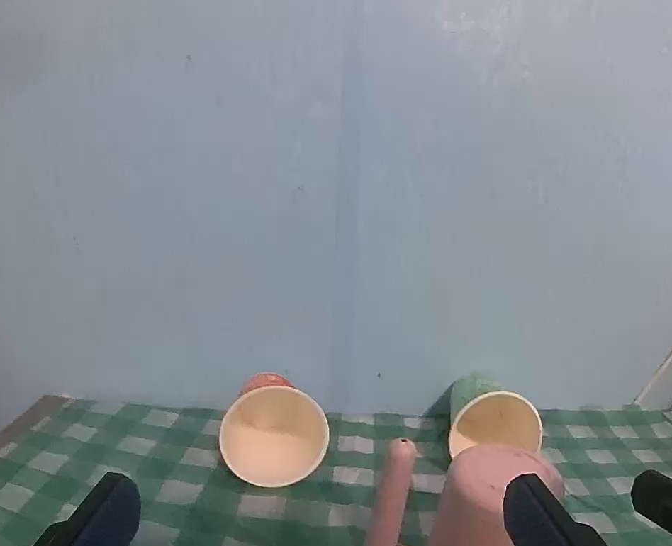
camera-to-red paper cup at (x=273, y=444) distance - 35.5 centimetres
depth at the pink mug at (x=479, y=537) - 17.5 centimetres
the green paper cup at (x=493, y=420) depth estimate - 38.1 centimetres
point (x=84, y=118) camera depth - 40.8 centimetres
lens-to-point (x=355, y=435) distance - 41.6 centimetres
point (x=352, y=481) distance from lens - 33.6 centimetres
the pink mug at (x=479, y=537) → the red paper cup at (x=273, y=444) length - 22.0 centimetres
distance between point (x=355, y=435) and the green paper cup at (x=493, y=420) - 14.0 centimetres
